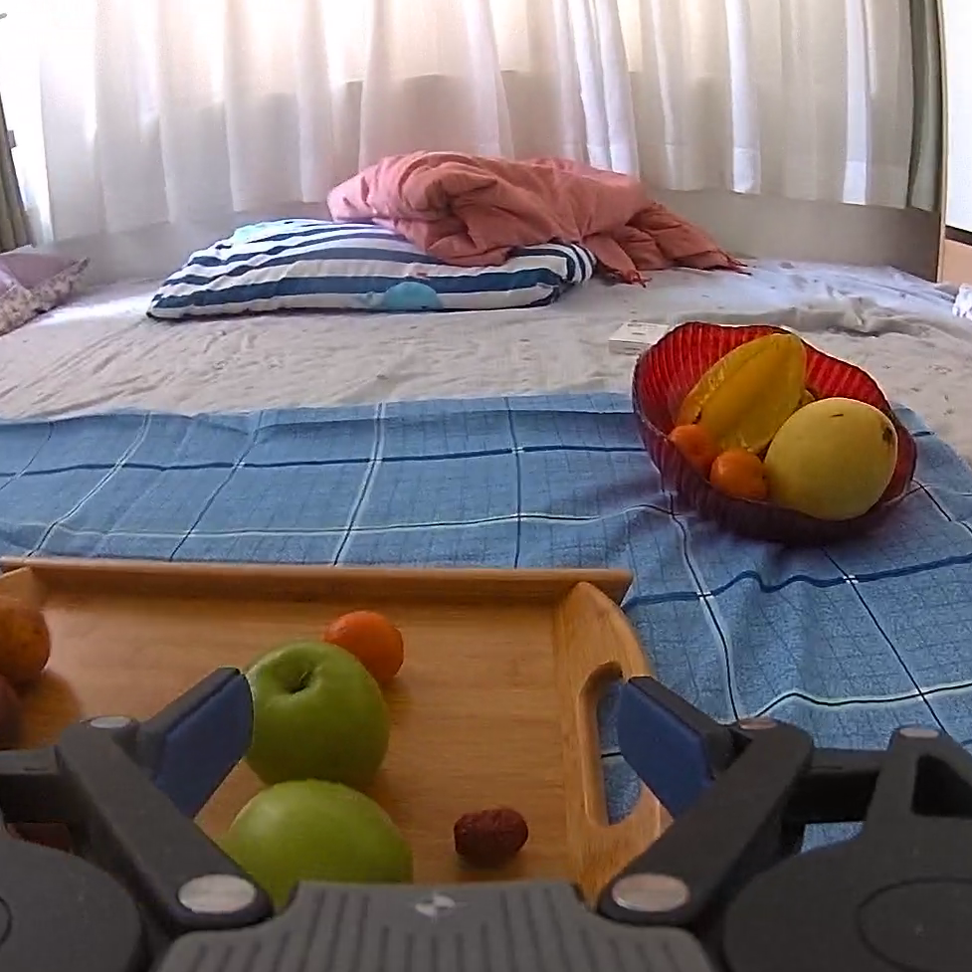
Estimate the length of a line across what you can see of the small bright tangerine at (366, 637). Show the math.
True span ≈ 3.4 cm
Edges: (340, 617), (401, 664)
Span in the image = sqrt((401 - 340)^2 + (664 - 617)^2) = 77 px
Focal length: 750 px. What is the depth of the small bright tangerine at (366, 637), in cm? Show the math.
Distance from the camera = focal length * true span / span in the image = 750 * 3.4 / 77 = 33.1 cm
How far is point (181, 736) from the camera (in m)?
0.107
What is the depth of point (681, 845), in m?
0.064
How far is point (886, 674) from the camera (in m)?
0.318
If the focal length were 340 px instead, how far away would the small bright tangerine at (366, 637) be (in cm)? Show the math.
Distance from the camera = focal length * true span / span in the image = 340 * 3.4 / 77 = 15.0 cm
